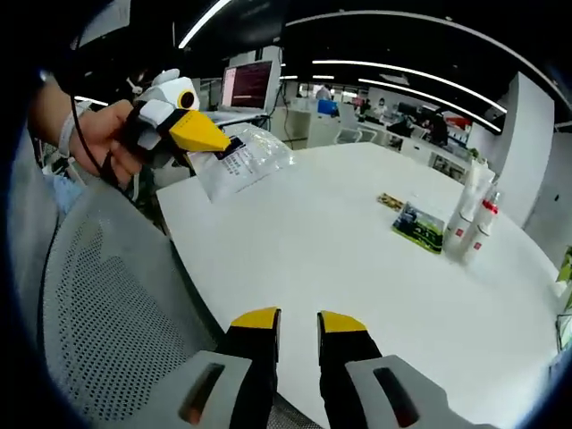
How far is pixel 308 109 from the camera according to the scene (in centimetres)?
274.4

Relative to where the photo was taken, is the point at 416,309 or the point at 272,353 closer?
the point at 272,353

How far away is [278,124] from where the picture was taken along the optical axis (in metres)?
3.260

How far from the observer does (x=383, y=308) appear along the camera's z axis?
198 mm

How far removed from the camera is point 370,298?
0.210 meters

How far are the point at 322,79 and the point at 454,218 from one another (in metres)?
6.022

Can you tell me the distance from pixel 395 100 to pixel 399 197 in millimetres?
5650

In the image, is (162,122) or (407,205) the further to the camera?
(407,205)

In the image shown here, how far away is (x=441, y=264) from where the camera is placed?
260 mm

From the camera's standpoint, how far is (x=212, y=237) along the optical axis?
27.4 centimetres

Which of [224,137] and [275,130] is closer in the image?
[224,137]

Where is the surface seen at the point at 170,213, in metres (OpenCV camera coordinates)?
(-0.255, -0.021, 0.314)

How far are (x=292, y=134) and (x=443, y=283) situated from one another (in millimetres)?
3736

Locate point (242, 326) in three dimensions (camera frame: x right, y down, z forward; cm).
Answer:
(-2.8, 5.2, 8.2)

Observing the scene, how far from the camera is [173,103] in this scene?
5.59 inches

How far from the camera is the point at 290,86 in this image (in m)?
4.577

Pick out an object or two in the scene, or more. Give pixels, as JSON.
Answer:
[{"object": "clear bag", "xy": [243, 156]}]

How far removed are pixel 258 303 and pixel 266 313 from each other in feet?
0.365
